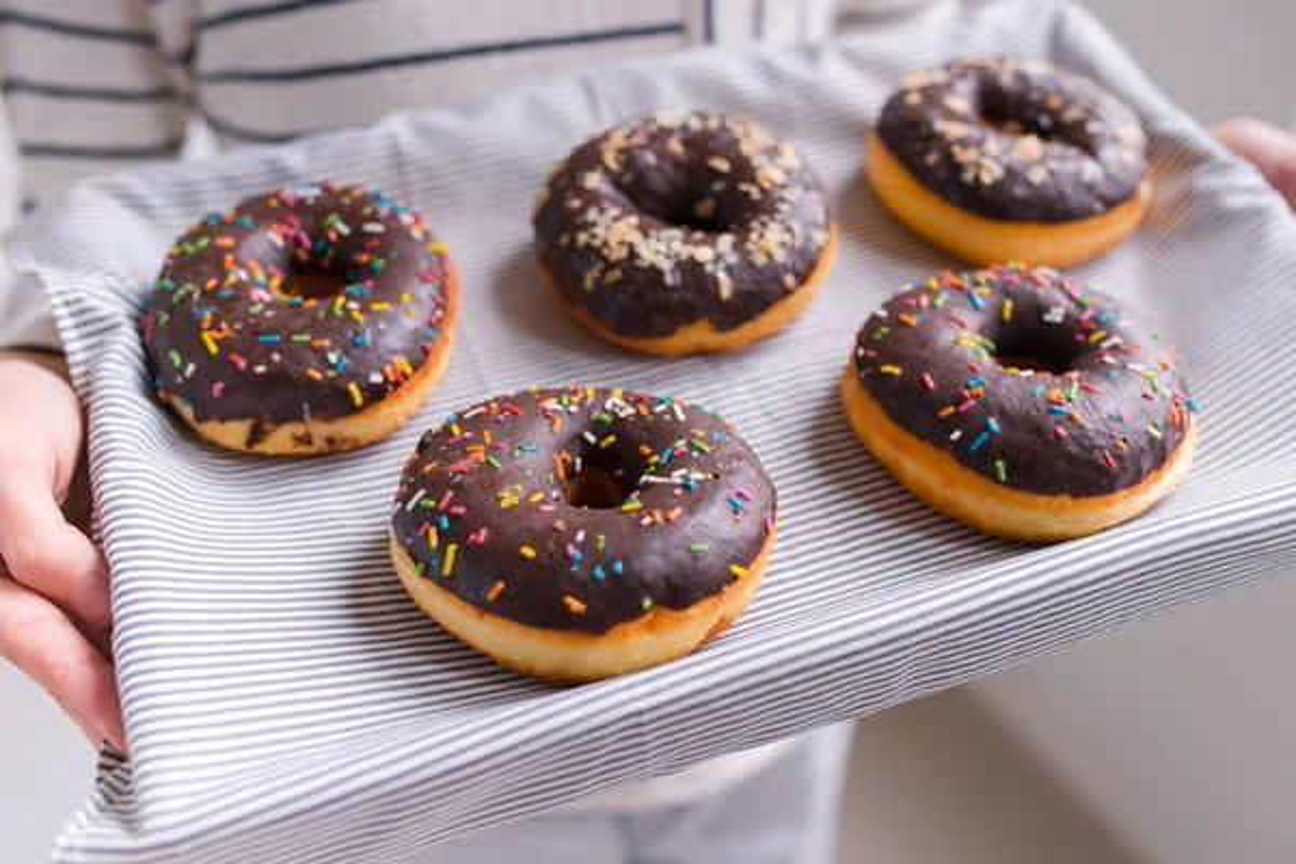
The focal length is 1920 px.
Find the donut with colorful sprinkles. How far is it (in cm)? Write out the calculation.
Location: (582, 530)
Opposite edges: (392, 530), (772, 530)
Apparent span = 772 - 392 = 380 px
Physical span ~ 8.9 cm
Depth = focal length * physical span / apparent span = 1920 * 8.9 / 380 = 45.0 cm
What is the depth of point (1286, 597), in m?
0.588
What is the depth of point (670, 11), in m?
0.598
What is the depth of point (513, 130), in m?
0.576
